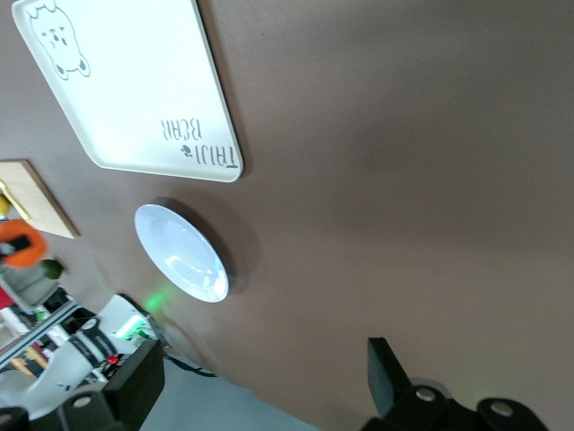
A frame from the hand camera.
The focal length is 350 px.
How far off is the surface at 293,231 from whoever took this picture? Tell me briefly.
Answer: 47.0 cm.
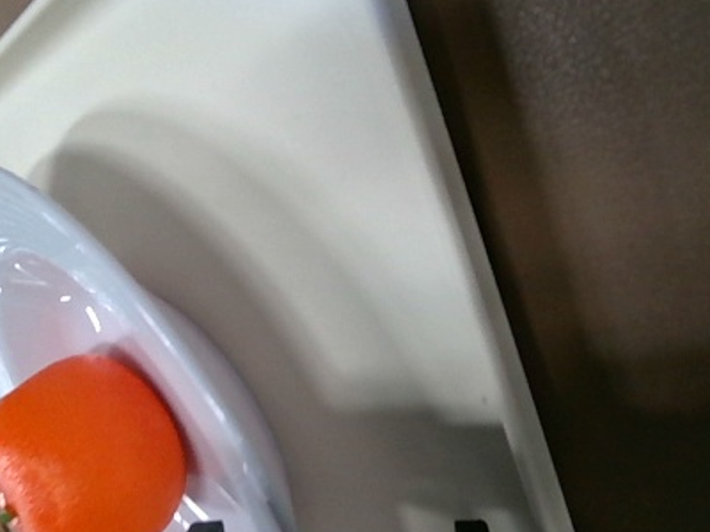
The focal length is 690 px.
How far off is the surface at 414,139 from whoever took this picture? Tell me briefly.
Answer: 12.8 cm.
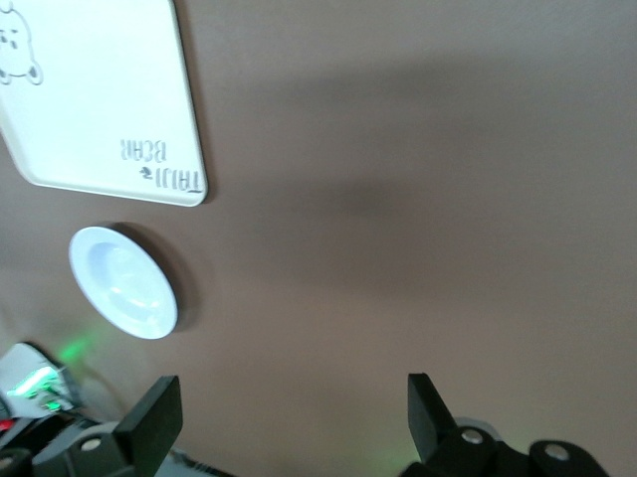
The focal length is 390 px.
How far off is the surface at 195,353 from whoever took this picture? Tell me briefly.
Answer: 70.2 cm.
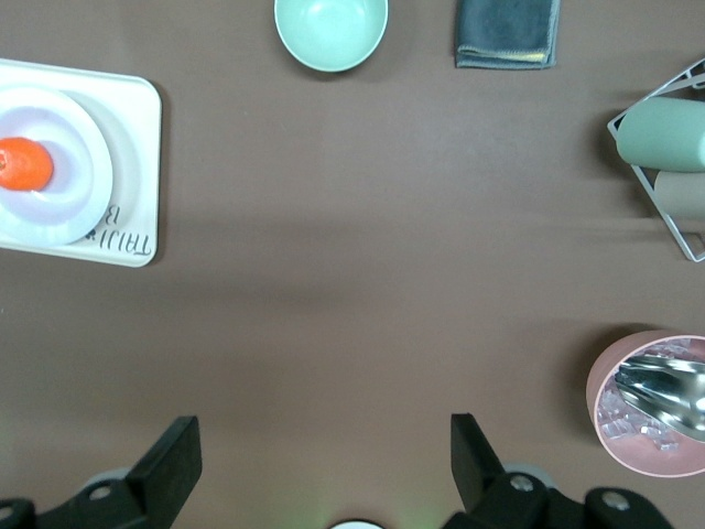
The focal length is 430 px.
How far off is the surface at 408,347 from whoever took this picture? Tell me briefly.
Answer: 63.4 cm.
